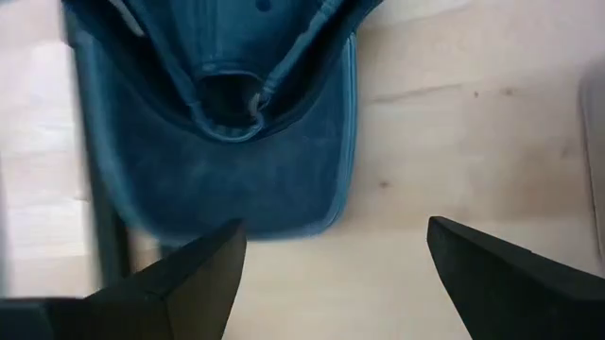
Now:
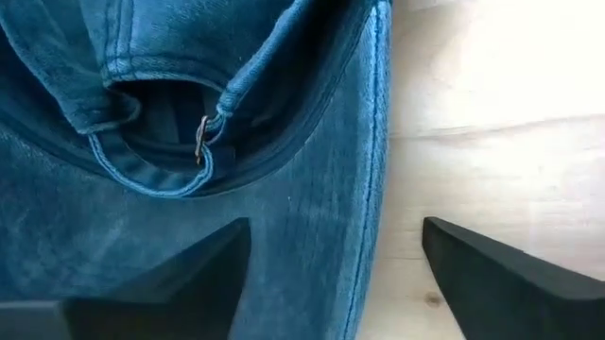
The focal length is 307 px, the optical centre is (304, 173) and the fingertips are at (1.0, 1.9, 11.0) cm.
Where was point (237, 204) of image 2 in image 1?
[274, 143]
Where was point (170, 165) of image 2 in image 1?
[230, 124]
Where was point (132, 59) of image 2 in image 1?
[217, 63]
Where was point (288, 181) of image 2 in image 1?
[307, 128]
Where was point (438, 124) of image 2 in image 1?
[386, 94]
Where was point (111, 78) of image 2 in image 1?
[204, 74]
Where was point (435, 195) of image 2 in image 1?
[386, 132]
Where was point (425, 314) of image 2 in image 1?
[379, 192]
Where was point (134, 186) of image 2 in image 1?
[217, 136]
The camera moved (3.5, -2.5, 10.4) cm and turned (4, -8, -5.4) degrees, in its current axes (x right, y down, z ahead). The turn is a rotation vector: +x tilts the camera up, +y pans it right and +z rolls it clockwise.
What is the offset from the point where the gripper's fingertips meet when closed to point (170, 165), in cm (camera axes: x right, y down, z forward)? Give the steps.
Same point in image 1: (230, 124)
Lens distortion: small
Without the rotation = (230, 124) rotated by (-4, 8, 5.4) degrees = (278, 142)
Parallax in x = 278 - 170 = 108 px
Pixels from centre = 278 - 304 = -26 px
Depth = (focal length * move right - pixels from centre * move ahead) / parallax = (307 * 3.5 - (-26) * 10.4) / 108 = (1074.5 - (-270.4)) / 108 = 1344.9 / 108 = 12.5 cm
Right of the camera = (x - centre x) * depth / focal length = (170 - 304) * 12.5 / 307 = -5.5 cm
Down from the camera = (y - centre y) * depth / focal length = (165 - 173) * 12.5 / 307 = -0.3 cm
From the fingertips = (right, down, depth) - fingertips = (-5.5, -0.3, 12.5) - (1.0, 1.9, 11.0) = (-6.5, -2.2, 1.5) cm
Between the fingers? no
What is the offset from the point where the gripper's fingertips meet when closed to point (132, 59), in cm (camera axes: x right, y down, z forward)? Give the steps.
Same point in image 1: (217, 63)
Lens distortion: small
Without the rotation = (217, 63) rotated by (-4, 8, 5.4) degrees = (272, 84)
Parallax in x = 272 - 132 = 140 px
Pixels from centre = 272 - 304 = -32 px
Depth = (focal length * move right - pixels from centre * move ahead) / parallax = (307 * 3.5 - (-32) * 10.4) / 140 = (1074.5 - (-332.8)) / 140 = 1407.3 / 140 = 10.1 cm
Right of the camera = (x - centre x) * depth / focal length = (132 - 304) * 10.1 / 307 = -5.7 cm
Down from the camera = (y - centre y) * depth / focal length = (59 - 173) * 10.1 / 307 = -3.8 cm
From the fingertips = (right, down, depth) - fingertips = (-5.7, -3.8, 10.1) - (1.0, 1.9, 11.0) = (-6.7, -5.7, -0.9) cm
Between the fingers? no
